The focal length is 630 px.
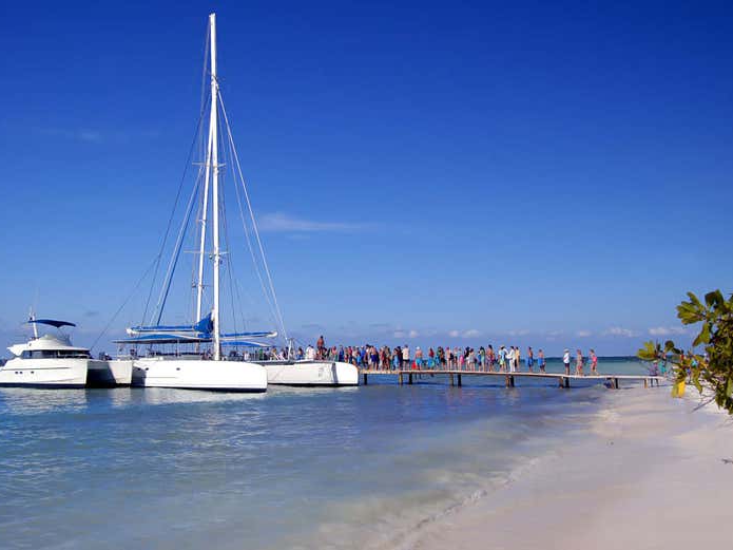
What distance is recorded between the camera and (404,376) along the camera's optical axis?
5453 centimetres

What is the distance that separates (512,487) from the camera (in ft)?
35.6

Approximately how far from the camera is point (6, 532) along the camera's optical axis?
29.6ft

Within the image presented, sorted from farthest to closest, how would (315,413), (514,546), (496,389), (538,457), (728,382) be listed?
(496,389) > (315,413) > (538,457) > (514,546) > (728,382)

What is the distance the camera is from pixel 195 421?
22207mm

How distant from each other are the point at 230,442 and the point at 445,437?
5.97m

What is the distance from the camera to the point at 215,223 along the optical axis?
3279 cm

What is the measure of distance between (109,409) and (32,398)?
954 centimetres

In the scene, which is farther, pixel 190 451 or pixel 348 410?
pixel 348 410

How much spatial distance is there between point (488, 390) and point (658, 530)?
112ft

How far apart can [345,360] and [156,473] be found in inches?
1295

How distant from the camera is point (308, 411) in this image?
25.5 meters

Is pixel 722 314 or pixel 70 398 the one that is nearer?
pixel 722 314

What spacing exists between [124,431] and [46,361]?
21361 mm

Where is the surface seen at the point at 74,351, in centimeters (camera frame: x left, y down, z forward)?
(1857, 484, 3992)

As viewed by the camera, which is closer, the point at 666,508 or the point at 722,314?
the point at 722,314

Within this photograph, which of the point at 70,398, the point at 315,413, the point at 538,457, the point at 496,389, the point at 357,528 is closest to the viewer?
the point at 357,528

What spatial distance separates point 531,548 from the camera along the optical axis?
7170mm

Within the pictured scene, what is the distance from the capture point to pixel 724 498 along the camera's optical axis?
860cm

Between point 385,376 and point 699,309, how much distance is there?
59706 mm

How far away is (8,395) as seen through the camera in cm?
3720

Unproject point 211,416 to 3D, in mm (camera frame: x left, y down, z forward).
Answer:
(5880, 5365, 23816)

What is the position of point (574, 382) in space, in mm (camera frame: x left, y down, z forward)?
(-16627, 8621, 50234)
